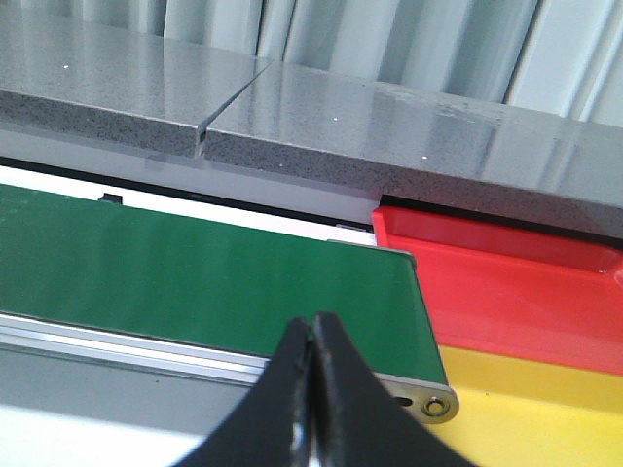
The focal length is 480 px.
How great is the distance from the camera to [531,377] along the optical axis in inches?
14.03

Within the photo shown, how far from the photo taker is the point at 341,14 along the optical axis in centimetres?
103.6

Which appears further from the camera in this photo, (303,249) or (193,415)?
(303,249)

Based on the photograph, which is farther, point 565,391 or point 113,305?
point 565,391

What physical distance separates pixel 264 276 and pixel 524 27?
3.053ft

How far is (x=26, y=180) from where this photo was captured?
53.7 cm

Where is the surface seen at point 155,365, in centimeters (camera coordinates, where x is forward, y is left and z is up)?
(26.5, 8.8, -7.8)

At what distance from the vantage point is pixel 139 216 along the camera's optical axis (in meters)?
0.378

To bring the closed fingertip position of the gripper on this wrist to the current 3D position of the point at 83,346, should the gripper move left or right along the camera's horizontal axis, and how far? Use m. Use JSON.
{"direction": "left", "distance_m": 0.127}

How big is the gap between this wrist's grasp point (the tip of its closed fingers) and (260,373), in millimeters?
160

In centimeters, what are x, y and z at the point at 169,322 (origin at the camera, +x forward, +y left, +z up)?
(27.6, 8.3, -5.7)

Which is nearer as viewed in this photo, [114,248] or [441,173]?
[114,248]

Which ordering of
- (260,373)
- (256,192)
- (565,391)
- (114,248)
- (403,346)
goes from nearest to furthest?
1. (260,373)
2. (403,346)
3. (114,248)
4. (565,391)
5. (256,192)

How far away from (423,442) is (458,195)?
499 millimetres

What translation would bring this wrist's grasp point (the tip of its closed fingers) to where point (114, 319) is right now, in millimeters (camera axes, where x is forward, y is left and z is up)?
(153, 113, -22)

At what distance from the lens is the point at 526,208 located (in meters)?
0.538

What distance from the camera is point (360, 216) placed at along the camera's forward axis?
57.6 centimetres

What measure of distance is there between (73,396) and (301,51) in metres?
0.909

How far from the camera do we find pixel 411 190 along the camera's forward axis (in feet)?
1.776

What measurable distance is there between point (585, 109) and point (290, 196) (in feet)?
2.610

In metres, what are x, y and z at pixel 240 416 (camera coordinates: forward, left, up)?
(0.074, 0.011, -0.030)

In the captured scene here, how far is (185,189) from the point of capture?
578mm

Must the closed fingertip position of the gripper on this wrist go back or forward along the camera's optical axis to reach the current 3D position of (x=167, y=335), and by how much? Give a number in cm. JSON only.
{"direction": "forward", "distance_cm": 15.0}

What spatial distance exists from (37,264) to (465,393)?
30.8 centimetres

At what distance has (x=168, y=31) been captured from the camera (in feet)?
3.406

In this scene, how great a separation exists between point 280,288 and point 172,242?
0.091 m

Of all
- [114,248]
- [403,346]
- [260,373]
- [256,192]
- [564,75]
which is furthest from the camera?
[564,75]
